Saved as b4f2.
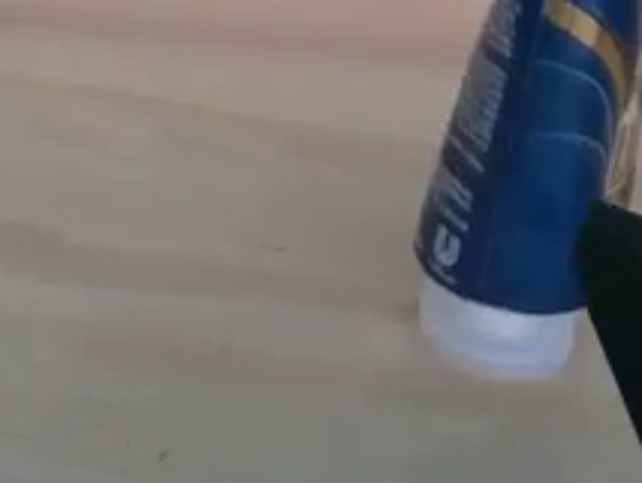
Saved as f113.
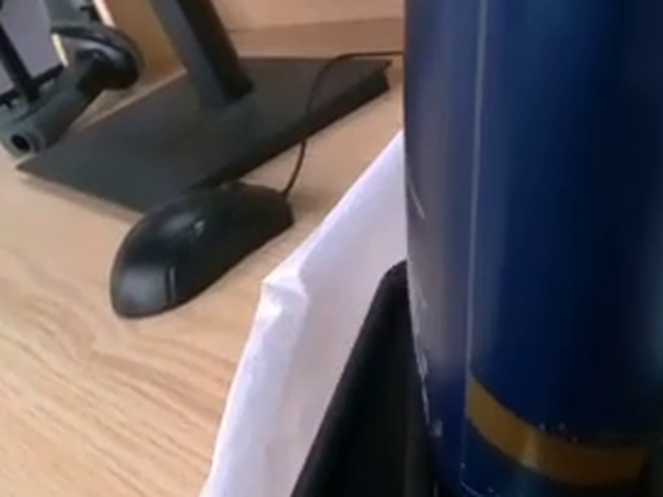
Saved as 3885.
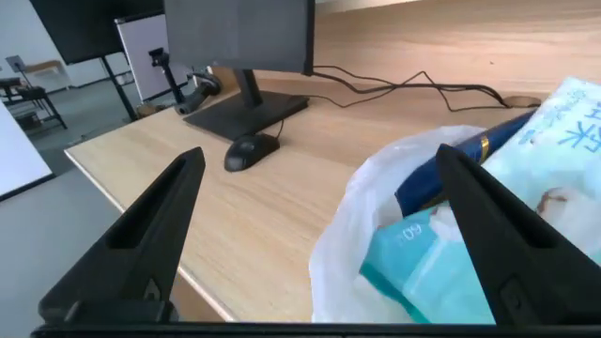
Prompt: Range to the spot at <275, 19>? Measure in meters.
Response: 0.441 m

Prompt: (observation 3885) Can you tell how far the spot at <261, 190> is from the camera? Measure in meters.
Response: 0.387 m

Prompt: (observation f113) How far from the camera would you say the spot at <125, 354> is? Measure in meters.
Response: 0.331 m

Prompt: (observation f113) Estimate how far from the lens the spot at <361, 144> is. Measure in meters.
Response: 0.449 m

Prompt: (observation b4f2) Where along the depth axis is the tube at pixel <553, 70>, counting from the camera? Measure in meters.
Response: 0.242 m

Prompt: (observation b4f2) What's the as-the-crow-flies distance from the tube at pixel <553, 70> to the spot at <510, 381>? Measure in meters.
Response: 0.108 m

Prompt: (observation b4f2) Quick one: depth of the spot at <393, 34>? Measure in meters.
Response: 0.581 m

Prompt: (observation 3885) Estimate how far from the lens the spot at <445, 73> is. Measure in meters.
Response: 0.530 m

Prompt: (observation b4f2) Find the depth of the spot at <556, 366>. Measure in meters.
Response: 0.296 m

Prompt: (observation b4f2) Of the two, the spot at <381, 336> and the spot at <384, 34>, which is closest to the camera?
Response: The spot at <381, 336>

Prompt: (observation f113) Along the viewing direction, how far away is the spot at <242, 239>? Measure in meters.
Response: 0.367 m

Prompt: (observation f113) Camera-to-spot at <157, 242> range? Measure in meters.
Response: 0.358 m

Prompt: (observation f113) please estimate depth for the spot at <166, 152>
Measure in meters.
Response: 0.518 m

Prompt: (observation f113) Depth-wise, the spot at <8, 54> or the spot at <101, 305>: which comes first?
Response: The spot at <101, 305>

